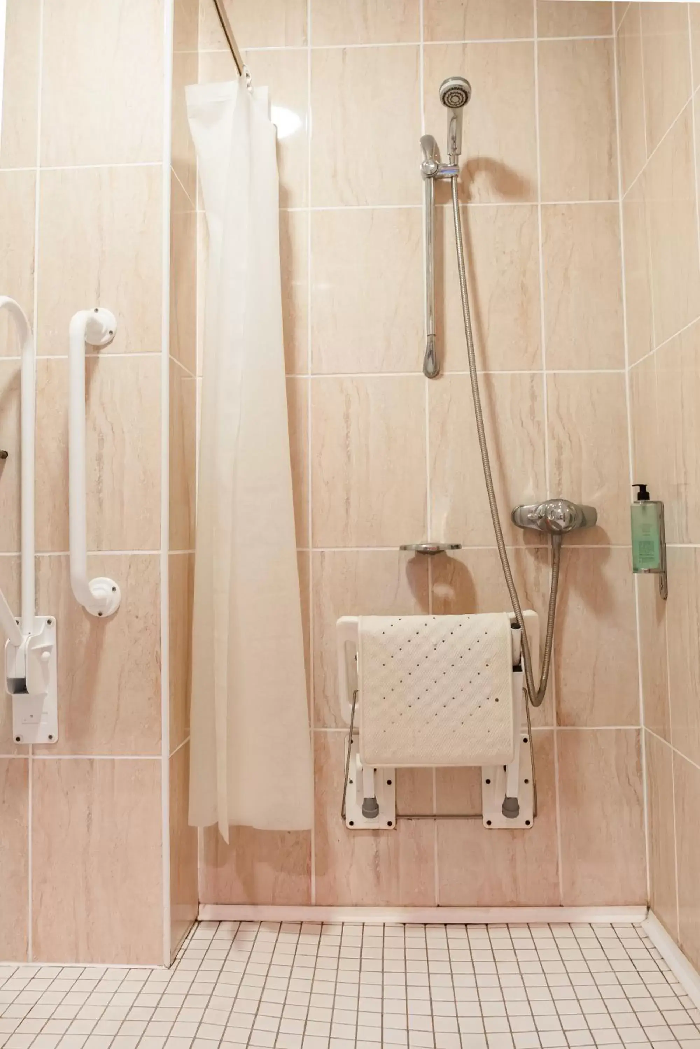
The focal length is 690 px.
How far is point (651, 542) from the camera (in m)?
1.329
